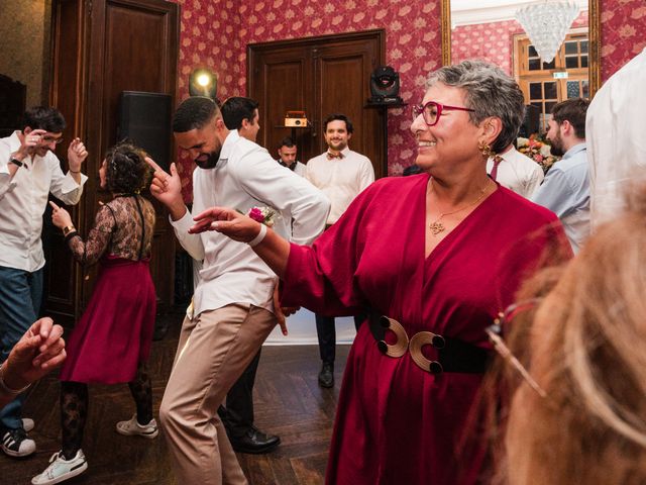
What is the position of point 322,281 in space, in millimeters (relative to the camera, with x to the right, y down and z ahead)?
(-1, 115, 1775)

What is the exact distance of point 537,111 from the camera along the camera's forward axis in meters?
6.00

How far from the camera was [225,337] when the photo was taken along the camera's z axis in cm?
232

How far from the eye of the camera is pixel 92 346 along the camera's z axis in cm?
296

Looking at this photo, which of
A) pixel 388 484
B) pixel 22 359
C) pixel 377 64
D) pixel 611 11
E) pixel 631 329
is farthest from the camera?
pixel 377 64

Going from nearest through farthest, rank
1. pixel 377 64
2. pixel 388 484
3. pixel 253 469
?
pixel 388 484
pixel 253 469
pixel 377 64

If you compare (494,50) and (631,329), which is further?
(494,50)

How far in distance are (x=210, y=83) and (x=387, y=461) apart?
20.8ft

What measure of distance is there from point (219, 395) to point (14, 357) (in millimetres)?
1087

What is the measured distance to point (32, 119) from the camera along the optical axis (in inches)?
144

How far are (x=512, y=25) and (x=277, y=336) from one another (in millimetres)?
3946

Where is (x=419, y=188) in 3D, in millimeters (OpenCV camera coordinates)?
(281, -157, 1753)

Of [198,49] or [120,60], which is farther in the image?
[198,49]

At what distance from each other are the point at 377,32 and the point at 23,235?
4.95 meters

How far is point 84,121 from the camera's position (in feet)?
19.0

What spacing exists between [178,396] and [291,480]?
99 centimetres

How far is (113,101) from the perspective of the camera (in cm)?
609

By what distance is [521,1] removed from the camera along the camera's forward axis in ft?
20.1

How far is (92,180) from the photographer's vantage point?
18.9 ft

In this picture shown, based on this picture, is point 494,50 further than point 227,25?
No

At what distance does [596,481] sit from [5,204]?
3.67 metres

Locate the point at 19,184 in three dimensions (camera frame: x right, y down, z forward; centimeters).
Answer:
(-179, -34, 355)

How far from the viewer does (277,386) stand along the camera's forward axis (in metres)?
4.32
